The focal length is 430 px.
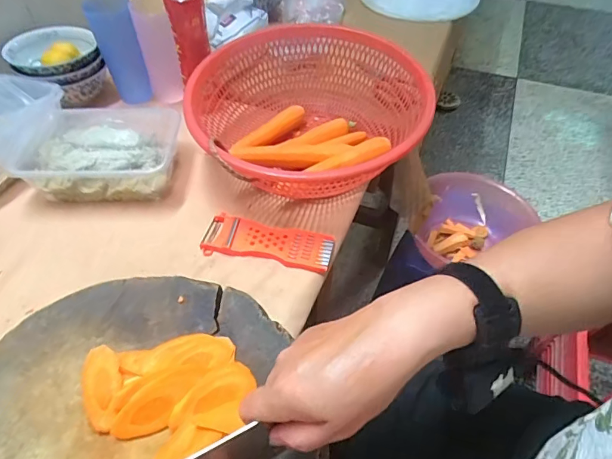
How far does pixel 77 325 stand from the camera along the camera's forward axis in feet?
1.459

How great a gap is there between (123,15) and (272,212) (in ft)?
1.306

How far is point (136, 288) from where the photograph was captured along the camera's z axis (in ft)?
1.555

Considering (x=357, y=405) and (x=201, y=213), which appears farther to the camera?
(x=201, y=213)

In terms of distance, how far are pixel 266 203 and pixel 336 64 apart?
0.292m

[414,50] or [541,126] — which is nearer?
[414,50]

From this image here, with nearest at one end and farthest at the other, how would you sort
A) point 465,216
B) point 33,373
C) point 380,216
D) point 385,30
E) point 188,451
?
1. point 188,451
2. point 33,373
3. point 465,216
4. point 385,30
5. point 380,216

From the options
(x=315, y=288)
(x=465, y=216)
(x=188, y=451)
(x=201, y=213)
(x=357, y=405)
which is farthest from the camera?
(x=465, y=216)

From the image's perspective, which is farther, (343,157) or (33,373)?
(343,157)

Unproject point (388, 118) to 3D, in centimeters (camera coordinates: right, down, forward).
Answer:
(13.5, -18.3, 70.1)

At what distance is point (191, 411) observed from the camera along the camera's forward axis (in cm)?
37.7

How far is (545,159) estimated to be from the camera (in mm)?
2004

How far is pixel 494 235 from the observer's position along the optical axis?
914mm

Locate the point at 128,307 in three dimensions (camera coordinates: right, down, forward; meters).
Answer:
(-0.192, 0.085, 0.460)

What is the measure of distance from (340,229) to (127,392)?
1.060 feet

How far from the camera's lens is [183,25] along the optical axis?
64.3cm

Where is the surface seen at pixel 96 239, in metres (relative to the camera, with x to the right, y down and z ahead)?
(-0.281, 0.014, 0.573)

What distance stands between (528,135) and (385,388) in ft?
7.341

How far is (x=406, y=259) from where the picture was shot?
88.2cm

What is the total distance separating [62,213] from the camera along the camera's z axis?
1.980 feet

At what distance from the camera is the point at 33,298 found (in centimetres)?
51.7

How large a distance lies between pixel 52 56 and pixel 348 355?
28.66 inches

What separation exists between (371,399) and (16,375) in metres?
0.352
